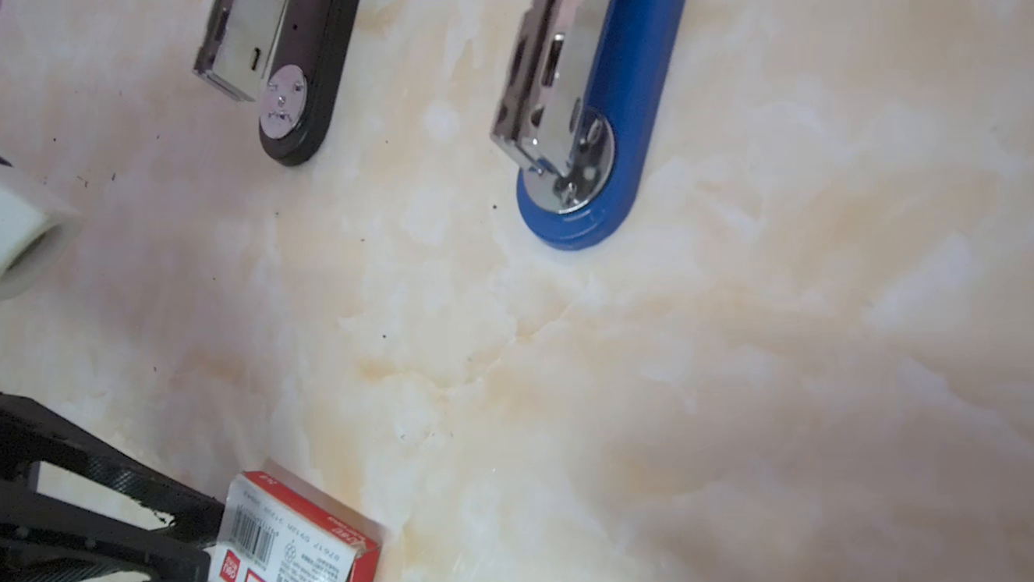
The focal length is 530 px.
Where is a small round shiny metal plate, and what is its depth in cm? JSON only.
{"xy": [284, 97], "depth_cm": 21.2}
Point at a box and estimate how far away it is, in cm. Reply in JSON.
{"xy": [294, 562], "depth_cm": 17.8}
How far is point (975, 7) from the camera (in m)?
0.114
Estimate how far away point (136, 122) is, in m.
0.291
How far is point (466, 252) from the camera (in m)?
0.172
